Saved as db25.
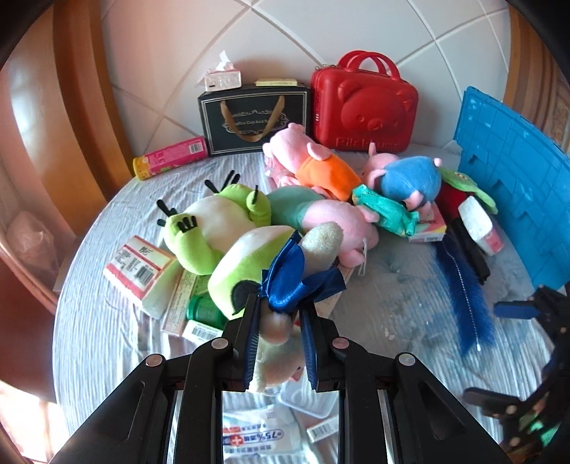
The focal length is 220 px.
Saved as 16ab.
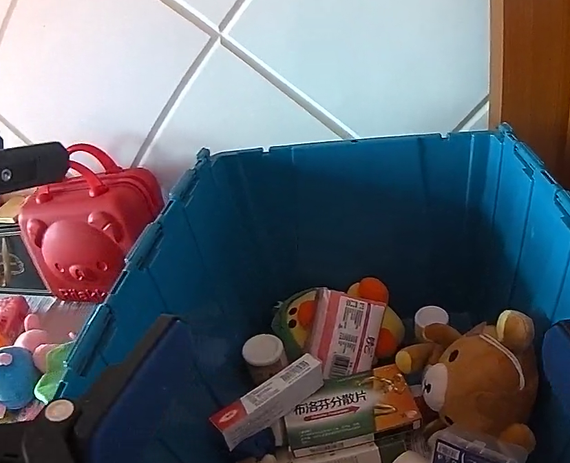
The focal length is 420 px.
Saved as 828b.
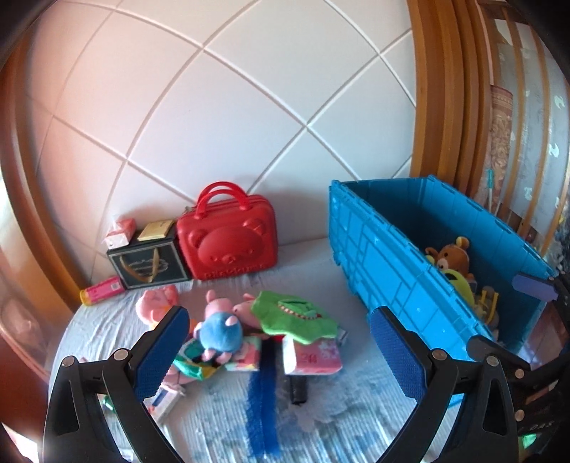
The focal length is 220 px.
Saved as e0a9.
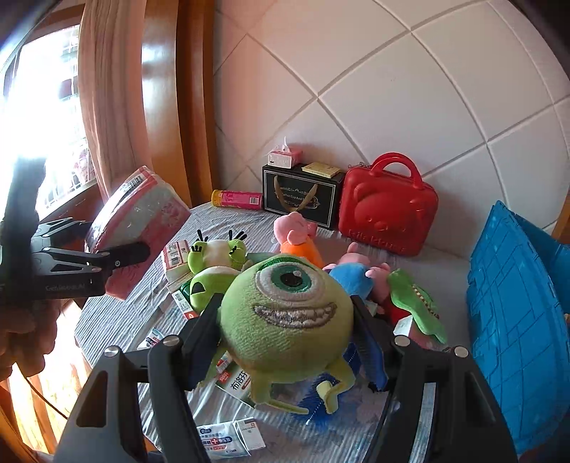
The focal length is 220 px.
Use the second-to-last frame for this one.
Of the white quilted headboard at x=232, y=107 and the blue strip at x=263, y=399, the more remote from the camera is the white quilted headboard.
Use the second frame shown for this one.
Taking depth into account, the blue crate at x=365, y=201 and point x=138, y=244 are 12 inches apart.
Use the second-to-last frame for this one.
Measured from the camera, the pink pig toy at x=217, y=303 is 20 inches away.
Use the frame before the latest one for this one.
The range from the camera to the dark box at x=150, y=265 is 25 inches.
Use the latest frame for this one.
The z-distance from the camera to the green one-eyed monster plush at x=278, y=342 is 3 inches.
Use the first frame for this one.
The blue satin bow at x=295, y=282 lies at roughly 4 inches from the camera.
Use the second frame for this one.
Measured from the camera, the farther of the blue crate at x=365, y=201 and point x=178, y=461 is the blue crate at x=365, y=201.
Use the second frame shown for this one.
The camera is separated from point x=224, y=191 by 22 inches.
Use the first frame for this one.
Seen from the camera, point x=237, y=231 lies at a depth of 11 inches.
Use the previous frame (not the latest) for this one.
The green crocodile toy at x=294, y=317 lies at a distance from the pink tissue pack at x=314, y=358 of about 4 inches.
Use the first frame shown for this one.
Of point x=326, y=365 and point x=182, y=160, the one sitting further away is point x=182, y=160.
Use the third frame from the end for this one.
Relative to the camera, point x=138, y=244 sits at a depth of 15 inches.
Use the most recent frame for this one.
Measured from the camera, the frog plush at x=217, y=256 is 20 inches away.
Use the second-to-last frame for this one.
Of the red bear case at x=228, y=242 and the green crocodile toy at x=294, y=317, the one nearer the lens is the green crocodile toy.
